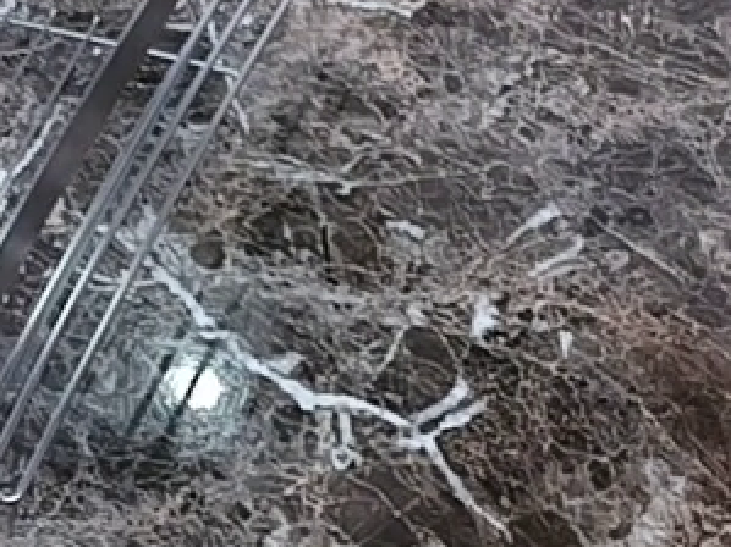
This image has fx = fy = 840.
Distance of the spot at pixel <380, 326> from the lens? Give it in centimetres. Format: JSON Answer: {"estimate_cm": 30.7}
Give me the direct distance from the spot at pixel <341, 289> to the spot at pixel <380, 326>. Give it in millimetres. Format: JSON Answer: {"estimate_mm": 22}
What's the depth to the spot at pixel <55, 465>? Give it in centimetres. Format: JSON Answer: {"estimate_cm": 31.7}
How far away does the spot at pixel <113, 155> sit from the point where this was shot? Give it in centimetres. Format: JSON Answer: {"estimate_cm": 36.6}
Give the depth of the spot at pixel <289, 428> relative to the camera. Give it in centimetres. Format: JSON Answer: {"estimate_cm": 30.1}
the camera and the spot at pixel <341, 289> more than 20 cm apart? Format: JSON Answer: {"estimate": true}
